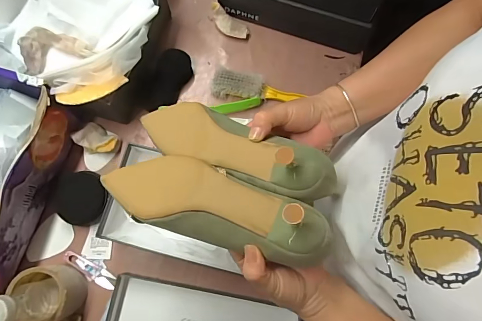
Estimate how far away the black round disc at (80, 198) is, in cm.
62.8
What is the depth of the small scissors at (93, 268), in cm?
60.8
